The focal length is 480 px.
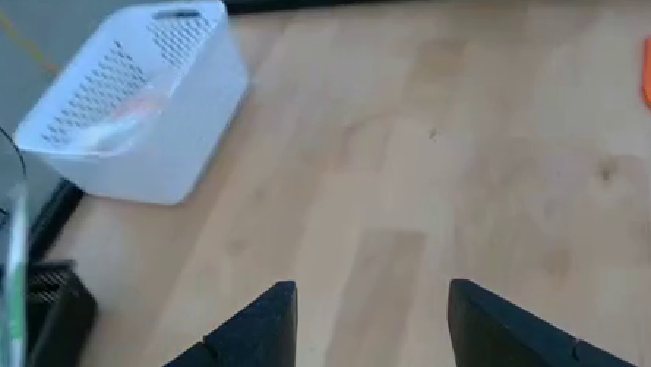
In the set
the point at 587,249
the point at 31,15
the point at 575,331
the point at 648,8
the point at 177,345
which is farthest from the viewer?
the point at 31,15

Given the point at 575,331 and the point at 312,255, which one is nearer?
the point at 575,331

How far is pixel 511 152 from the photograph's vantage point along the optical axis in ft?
1.187

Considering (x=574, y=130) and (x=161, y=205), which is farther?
(x=161, y=205)

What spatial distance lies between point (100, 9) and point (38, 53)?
1.396 ft

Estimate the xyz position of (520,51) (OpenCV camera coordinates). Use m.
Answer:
(0.172, -0.116, 0.425)

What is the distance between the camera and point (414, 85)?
438mm

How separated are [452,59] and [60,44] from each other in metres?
2.803

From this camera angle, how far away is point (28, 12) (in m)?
3.068

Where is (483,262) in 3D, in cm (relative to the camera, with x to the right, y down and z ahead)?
(10.6, 5.3, 31.5)

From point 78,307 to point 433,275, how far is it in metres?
0.265

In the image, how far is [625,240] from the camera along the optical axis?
11.66 inches

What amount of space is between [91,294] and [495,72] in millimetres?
385

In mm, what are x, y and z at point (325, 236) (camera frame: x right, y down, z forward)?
(0, 41, 364)

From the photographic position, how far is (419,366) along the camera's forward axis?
284 mm

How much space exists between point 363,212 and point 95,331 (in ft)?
0.767

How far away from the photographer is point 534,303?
288 mm

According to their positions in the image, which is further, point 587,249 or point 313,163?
point 313,163

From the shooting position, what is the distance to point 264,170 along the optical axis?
427 mm

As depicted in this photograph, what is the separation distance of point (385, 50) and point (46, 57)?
2.706m

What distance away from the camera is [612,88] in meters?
0.372

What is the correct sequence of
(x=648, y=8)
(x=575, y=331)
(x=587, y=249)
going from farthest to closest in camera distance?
(x=648, y=8), (x=587, y=249), (x=575, y=331)

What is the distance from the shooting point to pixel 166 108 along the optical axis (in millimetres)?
383
